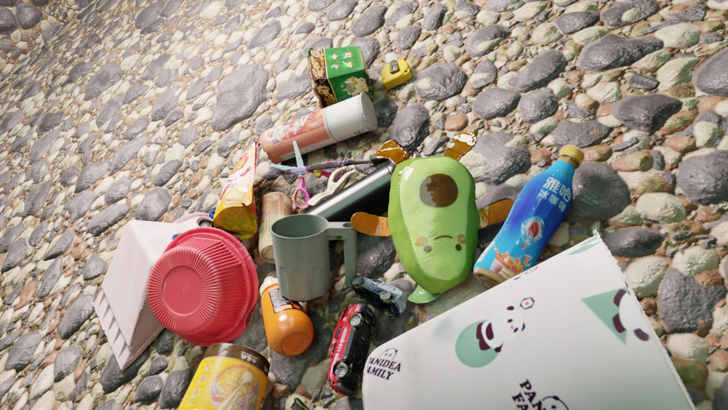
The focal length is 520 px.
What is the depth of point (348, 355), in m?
0.672
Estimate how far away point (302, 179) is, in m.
0.925
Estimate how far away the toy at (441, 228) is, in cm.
71.9
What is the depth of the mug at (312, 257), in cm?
76.1
